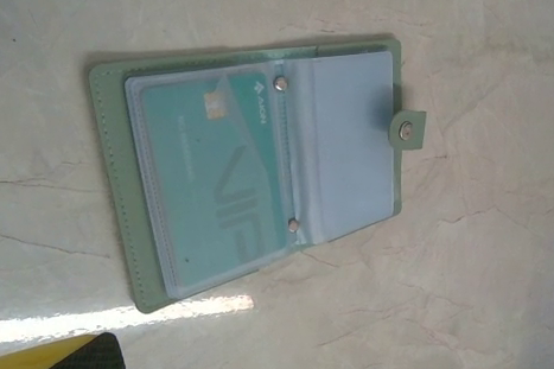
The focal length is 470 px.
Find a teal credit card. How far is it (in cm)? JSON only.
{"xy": [212, 183], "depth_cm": 20.0}
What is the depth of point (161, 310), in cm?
20.8
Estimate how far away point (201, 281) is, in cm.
20.6
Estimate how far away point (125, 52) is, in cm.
17.4
